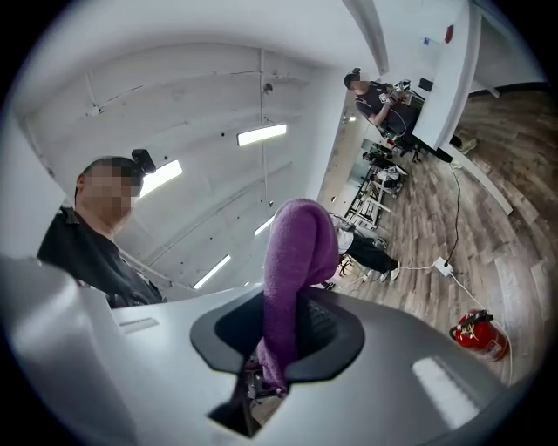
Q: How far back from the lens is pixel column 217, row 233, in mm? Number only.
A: 3639
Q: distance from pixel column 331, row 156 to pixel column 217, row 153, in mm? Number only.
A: 3002
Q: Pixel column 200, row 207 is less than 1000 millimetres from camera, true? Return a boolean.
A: False
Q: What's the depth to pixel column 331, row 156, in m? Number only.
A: 3.481
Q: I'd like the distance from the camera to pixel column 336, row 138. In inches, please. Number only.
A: 120.5
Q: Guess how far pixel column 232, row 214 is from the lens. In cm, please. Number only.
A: 376.6
